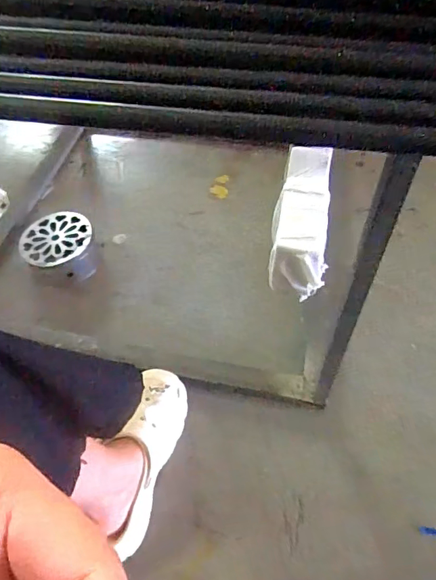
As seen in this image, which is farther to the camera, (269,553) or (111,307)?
(111,307)

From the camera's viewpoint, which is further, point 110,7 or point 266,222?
point 266,222

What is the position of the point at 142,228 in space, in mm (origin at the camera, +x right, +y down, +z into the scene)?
(-154, -125, 946)

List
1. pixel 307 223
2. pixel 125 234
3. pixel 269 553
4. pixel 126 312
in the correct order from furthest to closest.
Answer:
1. pixel 125 234
2. pixel 126 312
3. pixel 269 553
4. pixel 307 223

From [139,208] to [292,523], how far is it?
0.67 metres

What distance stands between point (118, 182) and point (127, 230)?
17.1cm

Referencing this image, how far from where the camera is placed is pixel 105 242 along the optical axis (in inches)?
36.12

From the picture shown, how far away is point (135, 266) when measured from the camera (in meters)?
0.89

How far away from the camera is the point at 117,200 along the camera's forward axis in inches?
39.92

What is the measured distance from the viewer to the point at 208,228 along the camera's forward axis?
0.94 metres

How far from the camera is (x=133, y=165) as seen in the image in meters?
1.08

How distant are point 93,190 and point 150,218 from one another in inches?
6.54

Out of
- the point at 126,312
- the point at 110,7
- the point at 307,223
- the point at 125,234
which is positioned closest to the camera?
the point at 307,223

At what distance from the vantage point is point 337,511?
0.62 meters

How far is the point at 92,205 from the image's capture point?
3.252 ft

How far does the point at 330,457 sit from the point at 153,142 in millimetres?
817

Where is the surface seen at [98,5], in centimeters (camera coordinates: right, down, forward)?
(-8.3, -19.8, 32.2)

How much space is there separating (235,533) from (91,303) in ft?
1.49

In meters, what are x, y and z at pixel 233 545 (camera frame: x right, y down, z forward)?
(0.021, 0.332, 0.602)

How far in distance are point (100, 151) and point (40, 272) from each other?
1.267 feet

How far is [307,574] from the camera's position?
0.59m

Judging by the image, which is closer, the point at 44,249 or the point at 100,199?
the point at 44,249

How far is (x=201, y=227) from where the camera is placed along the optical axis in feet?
3.11
